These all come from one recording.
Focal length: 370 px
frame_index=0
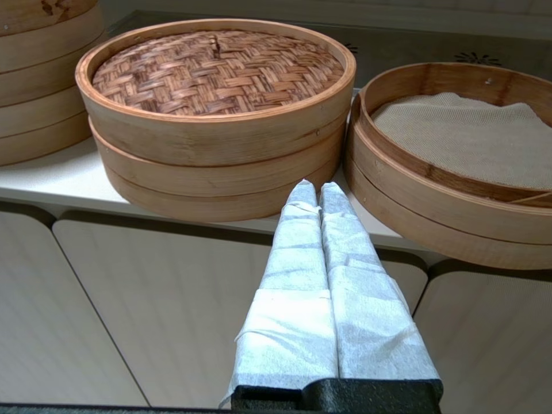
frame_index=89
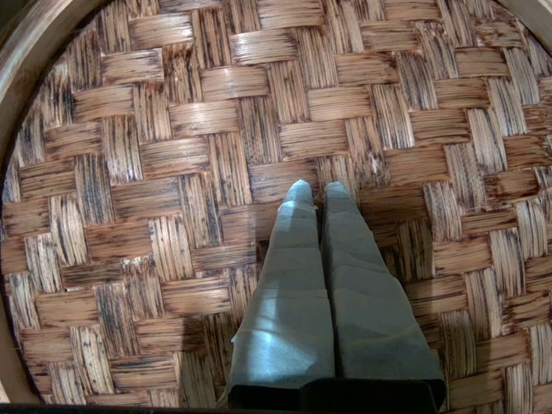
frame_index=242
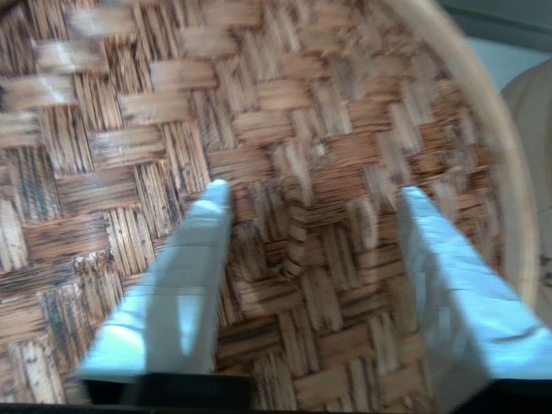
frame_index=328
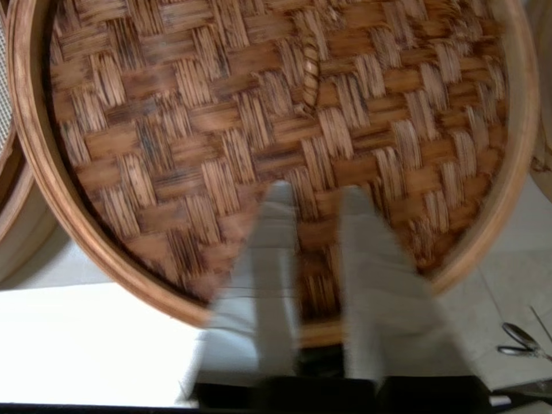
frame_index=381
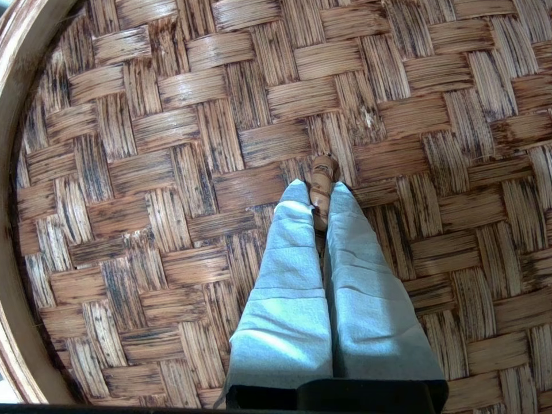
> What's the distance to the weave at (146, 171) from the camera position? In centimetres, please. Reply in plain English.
Looks like 14.3 cm.
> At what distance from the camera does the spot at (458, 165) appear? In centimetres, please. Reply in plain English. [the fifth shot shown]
Maybe 13.4 cm.
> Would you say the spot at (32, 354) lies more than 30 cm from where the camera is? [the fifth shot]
no
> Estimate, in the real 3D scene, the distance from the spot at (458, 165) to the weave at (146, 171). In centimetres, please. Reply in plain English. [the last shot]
Around 11.5 cm, point to point.
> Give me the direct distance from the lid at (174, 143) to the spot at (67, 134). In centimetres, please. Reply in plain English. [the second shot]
roughly 4.1 cm
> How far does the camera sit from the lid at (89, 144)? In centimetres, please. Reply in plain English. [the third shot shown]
Looks like 13.4 cm.
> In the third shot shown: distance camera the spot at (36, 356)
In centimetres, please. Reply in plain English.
Roughly 12.5 cm.
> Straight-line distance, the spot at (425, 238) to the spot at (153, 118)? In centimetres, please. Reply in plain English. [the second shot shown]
About 11.0 cm apart.
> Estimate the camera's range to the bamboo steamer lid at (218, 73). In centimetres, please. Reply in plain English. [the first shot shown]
Looks like 35.6 cm.
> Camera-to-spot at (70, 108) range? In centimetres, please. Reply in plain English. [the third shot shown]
It's about 13.5 cm away.
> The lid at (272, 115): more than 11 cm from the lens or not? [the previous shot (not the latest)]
yes
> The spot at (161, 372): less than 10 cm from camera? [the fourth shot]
no
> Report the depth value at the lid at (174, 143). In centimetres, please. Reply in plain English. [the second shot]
About 13.7 cm.
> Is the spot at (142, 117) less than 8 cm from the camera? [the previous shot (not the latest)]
no
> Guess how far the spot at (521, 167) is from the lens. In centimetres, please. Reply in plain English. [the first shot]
34.6 cm or so.
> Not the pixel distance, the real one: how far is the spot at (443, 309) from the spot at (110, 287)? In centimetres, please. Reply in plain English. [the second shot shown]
Around 12.5 cm, point to point.
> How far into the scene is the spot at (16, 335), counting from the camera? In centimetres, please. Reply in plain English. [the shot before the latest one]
Approximately 27.5 cm.
